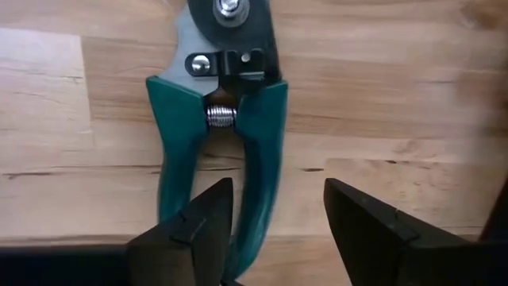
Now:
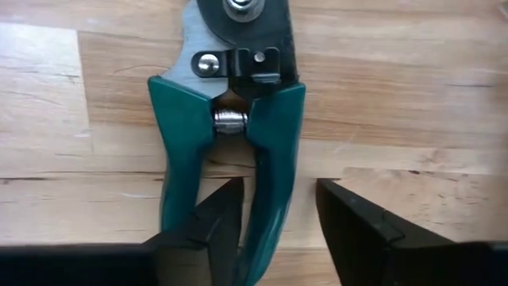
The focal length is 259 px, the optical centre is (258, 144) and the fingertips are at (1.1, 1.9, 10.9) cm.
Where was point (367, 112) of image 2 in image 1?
[345, 107]
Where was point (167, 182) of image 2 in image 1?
[163, 176]
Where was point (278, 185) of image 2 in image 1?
[266, 176]
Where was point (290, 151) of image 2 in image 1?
[276, 144]
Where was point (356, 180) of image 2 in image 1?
[338, 170]
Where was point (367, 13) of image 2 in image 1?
[341, 19]
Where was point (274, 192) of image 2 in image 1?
[262, 183]
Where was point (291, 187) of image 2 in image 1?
[278, 177]
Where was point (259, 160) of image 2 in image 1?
[249, 152]
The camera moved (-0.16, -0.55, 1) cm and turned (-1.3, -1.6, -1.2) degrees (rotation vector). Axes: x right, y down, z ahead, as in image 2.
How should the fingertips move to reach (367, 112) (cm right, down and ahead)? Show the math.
Match in image 1: (345, 107)
Lens distortion: small
Corrected for the turn = (345, 107) rotated by (1.3, 1.6, 1.2) degrees = (354, 103)
Disparity in x = 354 - 367 = -13 px
Pixels from centre = 354 - 258 = 96 px
Depth = (focal length * move right - pixels from centre * move ahead) / disparity = (259 * (-0.16) - 96 * 1) / (-13) = (-41.44 - 96) / (-13) = -137.44 / (-13) = 10.6 cm
Right of the camera = (x - centre x) * depth / focal length = (367 - 258) * 10.6 / 259 = 4.5 cm
Down from the camera = (y - centre y) * depth / focal length = (112 - 144) * 10.6 / 259 = -1.3 cm
From the fingertips = (right, down, depth) - fingertips = (4.5, -1.3, 10.6) - (1.1, 1.9, 10.9) = (3.4, -3.2, -0.3) cm
Between the fingers? no
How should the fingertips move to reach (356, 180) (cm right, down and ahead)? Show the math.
Match in image 1: (338, 170)
Lens distortion: small
Corrected for the turn = (338, 170) rotated by (1.3, 1.6, 1.2) degrees = (345, 166)
Disparity in y = 166 - 180 = -14 px
Pixels from centre = 166 - 144 = 22 px
Depth = (focal length * move down - pixels from centre * move ahead) / disparity = (259 * (-0.55) - 22 * 1) / (-14) = (-142.45 - 22) / (-14) = -164.45 / (-14) = 11.7 cm
Right of the camera = (x - centre x) * depth / focal length = (356 - 258) * 11.7 / 259 = 4.4 cm
Down from the camera = (y - centre y) * depth / focal length = (180 - 144) * 11.7 / 259 = 1.6 cm
From the fingertips = (right, down, depth) - fingertips = (4.4, 1.6, 11.7) - (1.1, 1.9, 10.9) = (3.3, -0.3, 0.8) cm
Between the fingers? maybe
